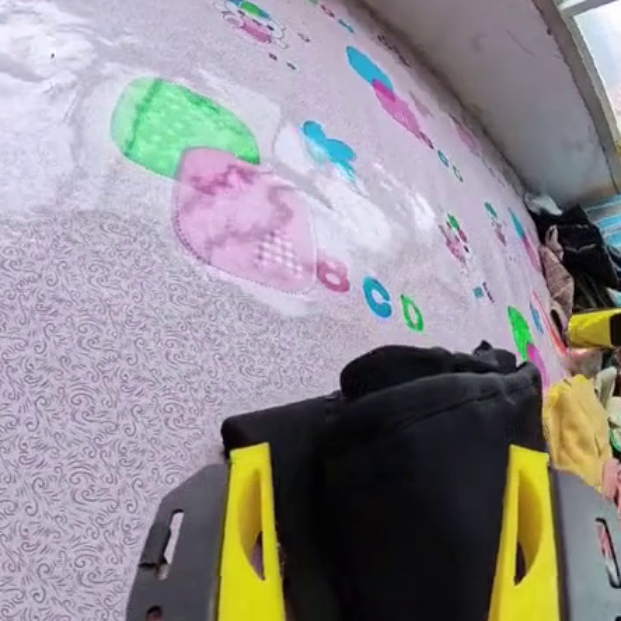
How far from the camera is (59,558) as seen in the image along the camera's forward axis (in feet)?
0.51

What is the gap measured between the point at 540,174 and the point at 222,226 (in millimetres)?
1957

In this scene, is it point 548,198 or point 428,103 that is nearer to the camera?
point 428,103

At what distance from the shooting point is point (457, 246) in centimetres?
73.4

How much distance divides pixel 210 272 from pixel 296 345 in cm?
9.3

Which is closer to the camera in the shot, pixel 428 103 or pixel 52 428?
pixel 52 428

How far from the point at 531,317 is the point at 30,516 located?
1.11 meters

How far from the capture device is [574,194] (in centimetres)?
183.3

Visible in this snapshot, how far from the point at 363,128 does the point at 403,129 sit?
0.618 ft

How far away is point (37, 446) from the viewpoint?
0.18 metres

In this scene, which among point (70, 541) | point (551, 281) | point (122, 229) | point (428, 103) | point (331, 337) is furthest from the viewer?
point (551, 281)

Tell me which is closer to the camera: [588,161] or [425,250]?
[425,250]

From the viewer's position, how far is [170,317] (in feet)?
0.89

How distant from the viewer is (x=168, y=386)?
24.7cm

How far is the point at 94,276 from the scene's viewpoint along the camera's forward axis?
0.811 ft

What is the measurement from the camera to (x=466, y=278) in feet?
2.29

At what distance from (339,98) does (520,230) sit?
963 millimetres

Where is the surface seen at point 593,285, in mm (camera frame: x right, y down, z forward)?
(1035, -172, 1268)

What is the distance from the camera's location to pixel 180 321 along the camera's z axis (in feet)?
0.91

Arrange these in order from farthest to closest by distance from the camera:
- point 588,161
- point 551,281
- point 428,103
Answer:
point 588,161 > point 551,281 > point 428,103

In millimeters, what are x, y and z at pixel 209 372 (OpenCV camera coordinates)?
(-71, 40, 273)

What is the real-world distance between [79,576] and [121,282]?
181 mm

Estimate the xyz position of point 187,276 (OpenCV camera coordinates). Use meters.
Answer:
(-0.091, -0.028, 0.296)
